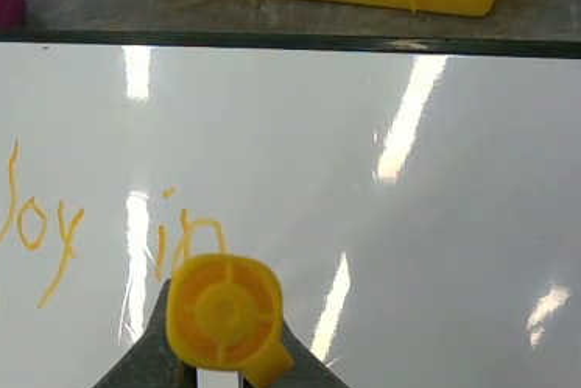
### After turning this image 90 degrees to the right, is the whiteboard located at (491, 232) in the top or bottom half?
bottom

### Would the whiteboard located at (491, 232) appear on the right or left if this photo were shown mirrored?
left

